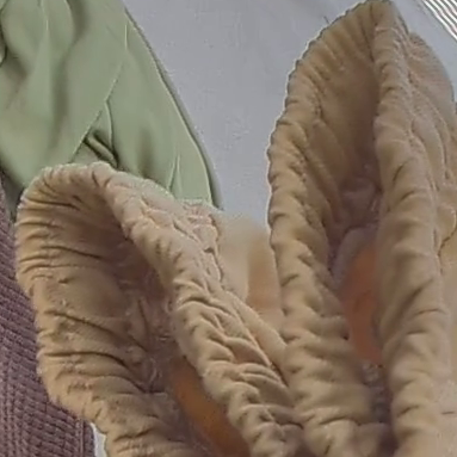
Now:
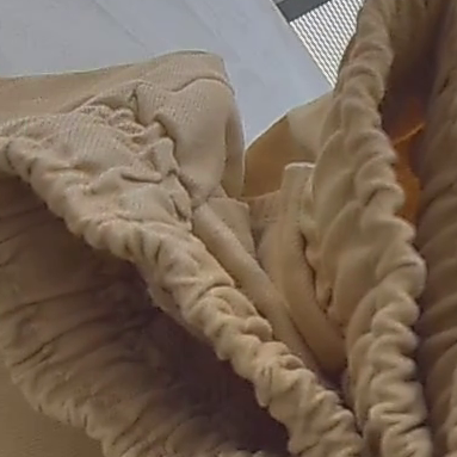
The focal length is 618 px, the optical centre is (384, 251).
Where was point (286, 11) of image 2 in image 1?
out of view
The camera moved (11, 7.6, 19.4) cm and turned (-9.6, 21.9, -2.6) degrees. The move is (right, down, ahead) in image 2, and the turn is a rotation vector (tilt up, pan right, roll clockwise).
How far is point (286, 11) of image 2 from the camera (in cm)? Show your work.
In image 1: out of view, so can't triangulate
Depth by eye ≈ 132.0 cm
